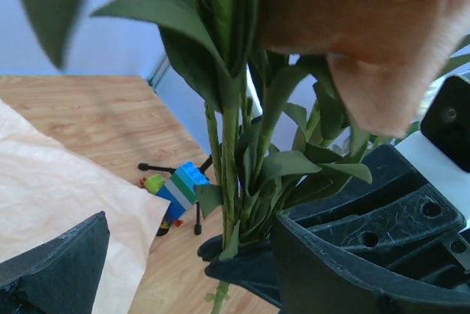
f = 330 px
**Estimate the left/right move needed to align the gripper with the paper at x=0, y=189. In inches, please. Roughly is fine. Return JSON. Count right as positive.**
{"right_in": -11}

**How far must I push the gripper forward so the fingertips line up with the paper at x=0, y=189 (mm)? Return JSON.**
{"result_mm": 217}

